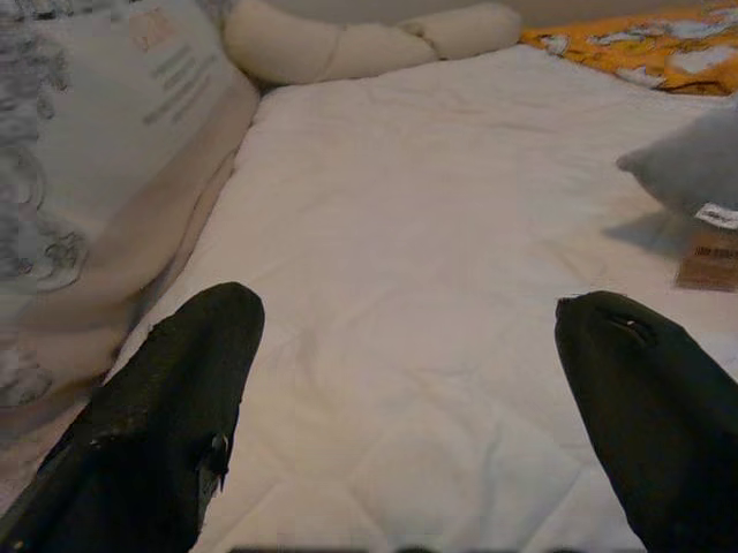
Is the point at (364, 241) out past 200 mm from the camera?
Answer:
yes
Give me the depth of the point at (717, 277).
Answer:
Depth: 382 mm.
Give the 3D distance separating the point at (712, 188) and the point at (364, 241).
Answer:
Close to 315 mm.
